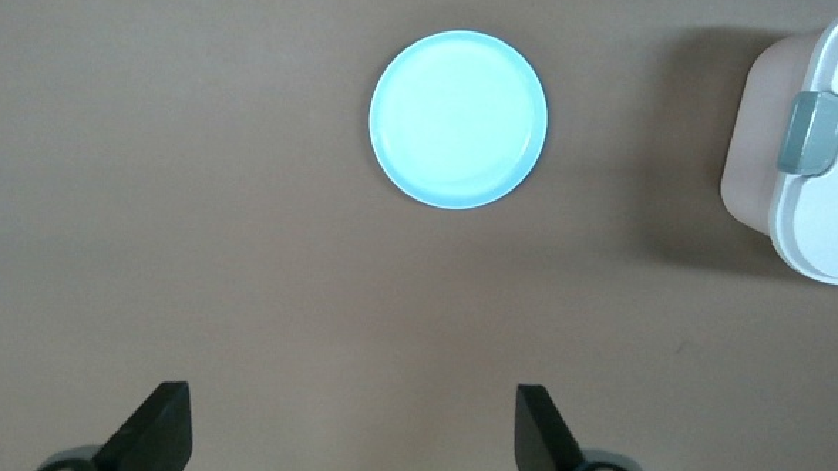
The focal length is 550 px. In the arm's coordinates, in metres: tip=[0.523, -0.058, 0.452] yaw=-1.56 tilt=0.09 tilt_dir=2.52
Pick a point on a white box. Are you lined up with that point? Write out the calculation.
White box: pixel (797, 187)
Where the gripper would land: (399, 197)
Error right in the image: about 0.326 m
Error up in the image: about 0.027 m
Image right, in the arm's axes = (cos(yaw), sin(yaw)) = (cos(-1.56), sin(-1.56)) = (0.011, -1.000)
Image up, in the arm's axes = (-sin(yaw), cos(yaw)) = (1.000, 0.011)
Move = error right * image right + error up * image up = 0.326 * (0.011, -1.000) + 0.027 * (1.000, 0.011) = (0.031, -0.326) m
New position = tip + move = (0.523, -0.058) + (0.031, -0.326) = (0.554, -0.384) m
Length of the move = sqrt(0.031^2 + (-0.326)^2) = 0.327 m
Lined up (within 0.02 m)? 0.327 >= 0.02, so no
